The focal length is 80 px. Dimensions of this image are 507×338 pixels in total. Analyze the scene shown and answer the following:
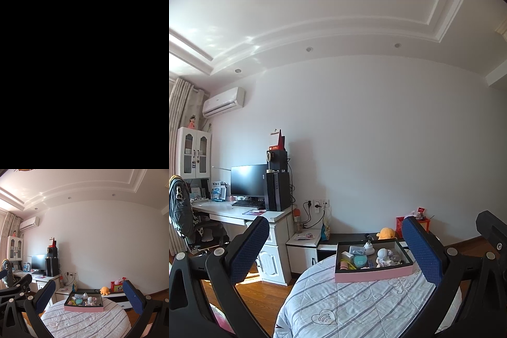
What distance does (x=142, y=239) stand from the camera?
5.061 feet

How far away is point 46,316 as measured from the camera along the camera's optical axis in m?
0.361

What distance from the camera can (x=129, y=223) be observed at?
5.317 ft

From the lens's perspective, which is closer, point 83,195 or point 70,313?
point 70,313

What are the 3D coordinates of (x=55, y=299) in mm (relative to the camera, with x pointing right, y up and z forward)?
(-580, -892, 1326)

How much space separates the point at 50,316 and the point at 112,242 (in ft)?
5.437

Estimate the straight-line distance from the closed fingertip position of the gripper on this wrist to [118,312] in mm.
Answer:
495

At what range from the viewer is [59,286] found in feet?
5.137

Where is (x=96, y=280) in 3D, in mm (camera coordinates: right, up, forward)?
(261, -565, 1639)

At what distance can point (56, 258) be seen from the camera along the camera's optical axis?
5.345 ft

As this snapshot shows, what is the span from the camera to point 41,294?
0.245ft

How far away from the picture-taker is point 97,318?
37.3 centimetres

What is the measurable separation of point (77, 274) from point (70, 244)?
0.697 m

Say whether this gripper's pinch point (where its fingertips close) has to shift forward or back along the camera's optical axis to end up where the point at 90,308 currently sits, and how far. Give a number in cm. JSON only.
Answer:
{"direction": "forward", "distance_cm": 32.8}

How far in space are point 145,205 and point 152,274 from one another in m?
1.979

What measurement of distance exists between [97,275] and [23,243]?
2453 mm

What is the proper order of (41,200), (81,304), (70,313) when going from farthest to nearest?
1. (41,200)
2. (81,304)
3. (70,313)

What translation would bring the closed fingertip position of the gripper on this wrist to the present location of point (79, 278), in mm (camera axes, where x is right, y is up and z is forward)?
(-112, -495, 1568)

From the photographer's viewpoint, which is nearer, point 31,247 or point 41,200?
point 41,200

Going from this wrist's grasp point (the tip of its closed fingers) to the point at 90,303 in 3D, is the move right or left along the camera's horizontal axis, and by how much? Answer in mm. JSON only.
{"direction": "right", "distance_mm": 35}

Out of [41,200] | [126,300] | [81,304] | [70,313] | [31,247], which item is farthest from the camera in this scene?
[31,247]

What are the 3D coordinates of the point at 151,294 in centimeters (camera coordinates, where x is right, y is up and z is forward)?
(178.4, -107.8, 137.3)

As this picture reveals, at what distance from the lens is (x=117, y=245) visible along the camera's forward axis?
5.355 feet

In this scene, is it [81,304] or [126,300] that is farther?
[126,300]

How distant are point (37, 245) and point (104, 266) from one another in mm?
1805

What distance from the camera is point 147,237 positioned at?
4.992 feet

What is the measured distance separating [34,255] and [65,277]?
0.960m
